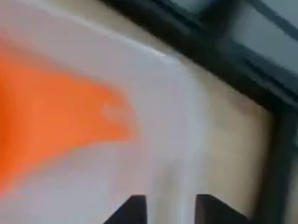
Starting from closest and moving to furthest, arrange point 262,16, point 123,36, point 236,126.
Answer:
point 123,36, point 236,126, point 262,16

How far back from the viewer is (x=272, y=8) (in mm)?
1759

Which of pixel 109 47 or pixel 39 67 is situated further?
pixel 109 47

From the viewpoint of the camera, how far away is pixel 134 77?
275 millimetres

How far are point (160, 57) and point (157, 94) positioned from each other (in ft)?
0.089

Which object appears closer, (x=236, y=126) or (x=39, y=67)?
(x=39, y=67)

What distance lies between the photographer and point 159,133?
0.272 metres

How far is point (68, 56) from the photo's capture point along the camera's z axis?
257 millimetres

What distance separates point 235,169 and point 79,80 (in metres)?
0.128

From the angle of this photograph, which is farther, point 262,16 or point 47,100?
point 262,16

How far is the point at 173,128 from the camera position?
0.278 m

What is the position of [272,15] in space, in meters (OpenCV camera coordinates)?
(0.520, -0.404, 1.753)

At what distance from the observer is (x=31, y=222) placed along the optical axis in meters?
0.212

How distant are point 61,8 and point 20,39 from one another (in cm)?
3.7

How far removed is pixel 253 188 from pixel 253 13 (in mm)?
1509

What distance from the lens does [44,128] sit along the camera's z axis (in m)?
0.226

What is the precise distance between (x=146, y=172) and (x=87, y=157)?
4.1 cm

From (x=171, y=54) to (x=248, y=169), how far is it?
0.100 meters

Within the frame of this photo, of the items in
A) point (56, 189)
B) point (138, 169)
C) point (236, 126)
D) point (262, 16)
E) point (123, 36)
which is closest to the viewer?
point (56, 189)

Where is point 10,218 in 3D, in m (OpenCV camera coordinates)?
(-0.075, 0.057, 0.208)

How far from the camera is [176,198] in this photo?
0.262 meters

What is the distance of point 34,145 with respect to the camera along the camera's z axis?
219 mm

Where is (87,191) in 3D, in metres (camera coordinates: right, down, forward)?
(-0.037, 0.047, 0.234)
